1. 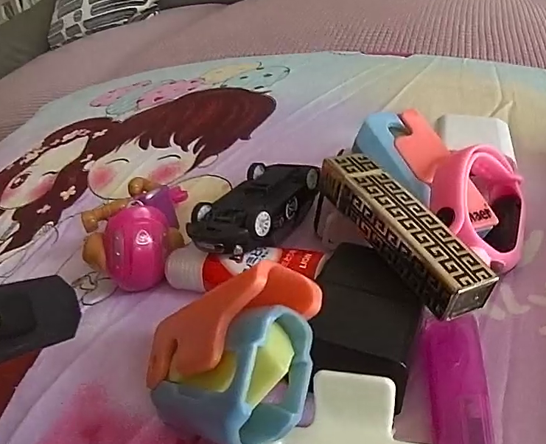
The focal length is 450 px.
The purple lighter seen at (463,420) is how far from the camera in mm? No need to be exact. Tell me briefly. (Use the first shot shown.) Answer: The depth is 119 millimetres.
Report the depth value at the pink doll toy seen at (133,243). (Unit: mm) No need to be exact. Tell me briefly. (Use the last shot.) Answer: Depth: 194 millimetres.
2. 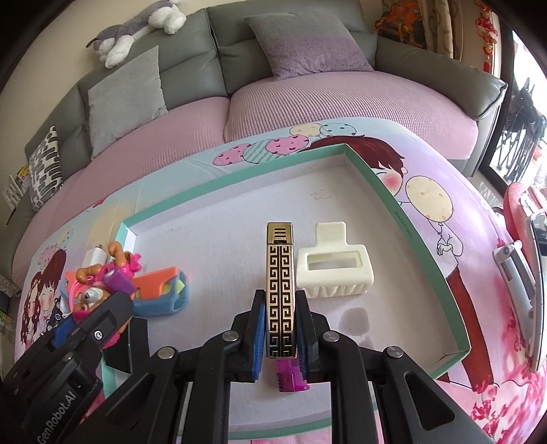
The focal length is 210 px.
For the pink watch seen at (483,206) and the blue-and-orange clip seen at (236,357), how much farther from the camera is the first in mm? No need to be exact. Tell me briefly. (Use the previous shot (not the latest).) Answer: I'd say 62 millimetres.
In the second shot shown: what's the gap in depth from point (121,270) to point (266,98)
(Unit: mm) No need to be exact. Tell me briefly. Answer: Looks like 339 millimetres.
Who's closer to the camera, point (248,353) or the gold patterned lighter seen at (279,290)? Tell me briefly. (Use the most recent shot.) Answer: point (248,353)
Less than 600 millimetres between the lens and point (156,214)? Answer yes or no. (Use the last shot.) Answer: Yes
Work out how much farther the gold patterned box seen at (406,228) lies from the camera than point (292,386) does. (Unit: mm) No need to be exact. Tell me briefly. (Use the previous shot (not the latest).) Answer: The gold patterned box seen at (406,228) is 33 millimetres farther back.
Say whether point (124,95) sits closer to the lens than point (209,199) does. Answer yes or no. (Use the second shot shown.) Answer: No
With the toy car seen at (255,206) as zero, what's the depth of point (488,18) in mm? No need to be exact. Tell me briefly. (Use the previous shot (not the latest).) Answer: About 295 millimetres further away.
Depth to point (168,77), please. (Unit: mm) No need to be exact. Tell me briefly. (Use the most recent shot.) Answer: Point (168,77) sits about 592 millimetres away.
